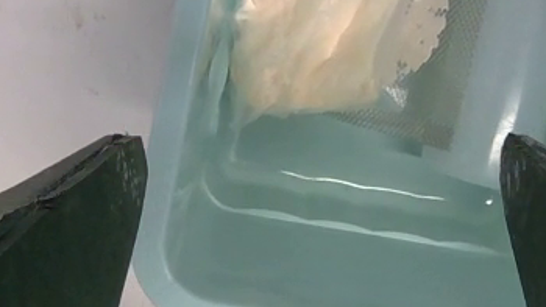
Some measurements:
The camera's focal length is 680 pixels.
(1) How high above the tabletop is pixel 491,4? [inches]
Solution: 1.7 in
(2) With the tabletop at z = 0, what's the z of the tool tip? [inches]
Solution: 9.1 in
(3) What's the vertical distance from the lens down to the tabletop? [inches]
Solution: 14.9 in
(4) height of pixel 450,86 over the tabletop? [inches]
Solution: 1.6 in
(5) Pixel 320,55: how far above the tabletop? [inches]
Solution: 1.6 in
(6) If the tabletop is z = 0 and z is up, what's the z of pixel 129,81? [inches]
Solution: 0.0 in
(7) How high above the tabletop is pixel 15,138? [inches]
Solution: 0.0 in
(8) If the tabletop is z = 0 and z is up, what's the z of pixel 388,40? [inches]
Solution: 1.5 in
